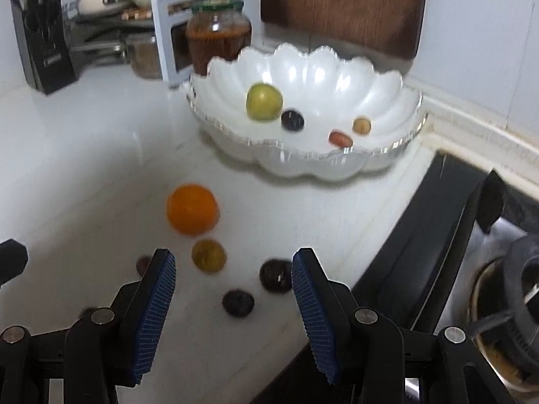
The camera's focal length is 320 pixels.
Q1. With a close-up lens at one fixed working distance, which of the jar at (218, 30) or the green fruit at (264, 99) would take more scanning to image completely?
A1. the jar

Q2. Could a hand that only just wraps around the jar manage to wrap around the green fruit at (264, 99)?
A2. yes

